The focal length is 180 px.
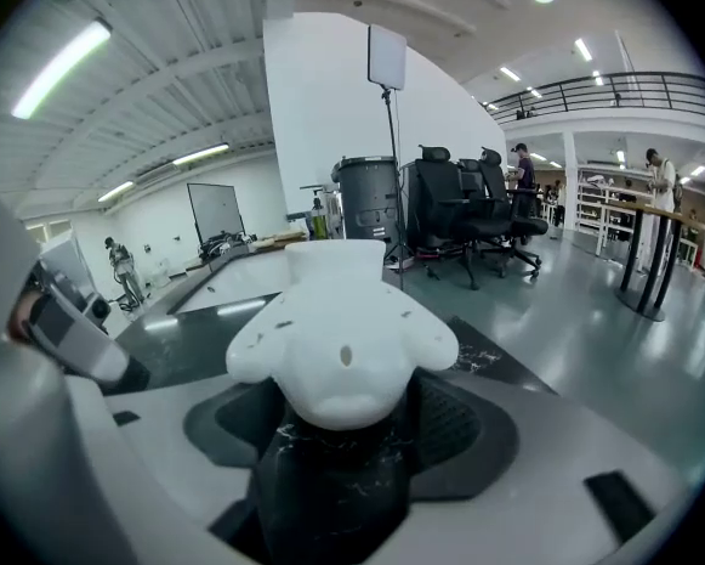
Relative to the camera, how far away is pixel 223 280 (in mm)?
487

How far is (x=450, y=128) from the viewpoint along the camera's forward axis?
2149mm

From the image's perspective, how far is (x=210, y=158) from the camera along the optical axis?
10.694 ft

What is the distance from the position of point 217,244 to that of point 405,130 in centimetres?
257.8

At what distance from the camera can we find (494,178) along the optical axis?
1462mm

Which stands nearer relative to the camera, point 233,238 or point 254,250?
point 254,250

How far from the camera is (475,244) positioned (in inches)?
56.71

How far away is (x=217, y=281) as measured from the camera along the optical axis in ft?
1.536

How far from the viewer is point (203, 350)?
0.171m

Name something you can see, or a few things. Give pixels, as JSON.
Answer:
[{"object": "soap dish", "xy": [341, 323]}]

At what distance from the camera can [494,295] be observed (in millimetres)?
1198

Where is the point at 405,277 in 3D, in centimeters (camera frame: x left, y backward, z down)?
(-48.1, -161.7, -4.3)

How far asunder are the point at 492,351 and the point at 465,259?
1673 mm

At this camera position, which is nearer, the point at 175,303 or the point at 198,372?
the point at 198,372

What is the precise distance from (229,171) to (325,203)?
501.8cm

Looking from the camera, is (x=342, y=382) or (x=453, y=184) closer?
(x=342, y=382)

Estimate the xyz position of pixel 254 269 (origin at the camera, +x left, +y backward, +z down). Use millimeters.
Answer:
(331, -566, -44)

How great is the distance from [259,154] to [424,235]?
14.744ft
